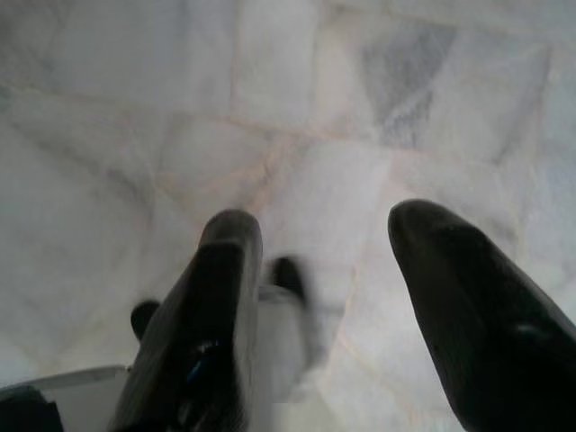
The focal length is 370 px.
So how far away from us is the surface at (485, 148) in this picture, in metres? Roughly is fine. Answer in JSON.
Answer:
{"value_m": 0.67}
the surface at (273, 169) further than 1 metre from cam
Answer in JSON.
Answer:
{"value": false}
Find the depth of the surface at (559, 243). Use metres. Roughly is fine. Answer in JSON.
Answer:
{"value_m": 0.67}
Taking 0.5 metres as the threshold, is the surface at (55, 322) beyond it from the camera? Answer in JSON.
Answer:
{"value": true}
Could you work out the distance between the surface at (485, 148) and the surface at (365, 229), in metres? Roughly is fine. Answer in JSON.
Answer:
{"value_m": 0.27}
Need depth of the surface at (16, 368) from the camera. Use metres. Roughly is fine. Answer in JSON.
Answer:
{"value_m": 0.66}
